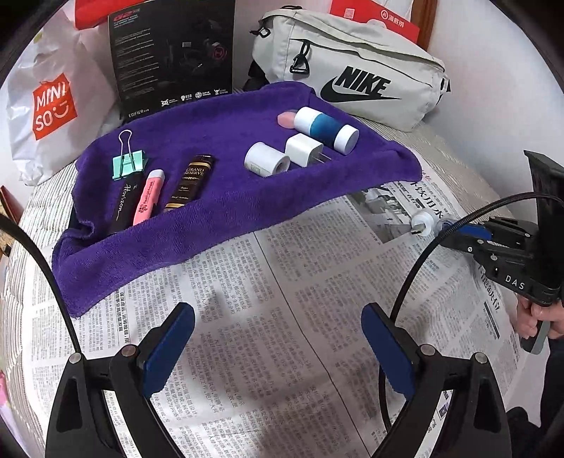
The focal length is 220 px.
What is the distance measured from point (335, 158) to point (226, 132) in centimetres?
13.9

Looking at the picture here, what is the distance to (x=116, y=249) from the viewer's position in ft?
0.38

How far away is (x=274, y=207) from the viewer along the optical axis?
16.1 cm

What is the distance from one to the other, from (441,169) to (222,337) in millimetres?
387

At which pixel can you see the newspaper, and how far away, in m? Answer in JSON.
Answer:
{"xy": [289, 282], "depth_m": 0.146}

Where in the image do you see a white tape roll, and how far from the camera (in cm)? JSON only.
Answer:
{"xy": [266, 159], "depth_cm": 17.4}

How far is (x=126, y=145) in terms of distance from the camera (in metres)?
0.20

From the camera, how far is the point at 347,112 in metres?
0.32

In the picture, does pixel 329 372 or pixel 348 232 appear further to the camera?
pixel 348 232

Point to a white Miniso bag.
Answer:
(53, 102)

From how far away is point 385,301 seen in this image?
141mm

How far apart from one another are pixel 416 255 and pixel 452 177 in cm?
22.8

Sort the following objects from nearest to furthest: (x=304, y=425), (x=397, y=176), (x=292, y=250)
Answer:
(x=304, y=425)
(x=292, y=250)
(x=397, y=176)

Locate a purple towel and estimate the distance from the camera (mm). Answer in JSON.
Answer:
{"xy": [226, 197], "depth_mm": 137}

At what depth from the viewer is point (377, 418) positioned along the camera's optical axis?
0.09 metres

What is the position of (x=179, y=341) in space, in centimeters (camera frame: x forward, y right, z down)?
(8.8, -4.7, 4.6)

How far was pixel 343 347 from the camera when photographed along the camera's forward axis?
12.1 cm

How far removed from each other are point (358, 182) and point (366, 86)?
0.734 feet

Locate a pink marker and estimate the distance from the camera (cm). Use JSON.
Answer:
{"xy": [148, 197], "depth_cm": 15.9}

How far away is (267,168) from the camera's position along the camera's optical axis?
17.6 centimetres

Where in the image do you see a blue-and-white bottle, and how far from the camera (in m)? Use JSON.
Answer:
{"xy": [326, 129], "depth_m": 0.216}

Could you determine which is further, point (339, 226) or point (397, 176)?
point (397, 176)

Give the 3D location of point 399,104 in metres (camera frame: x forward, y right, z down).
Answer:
(0.279, 0.213, -0.249)
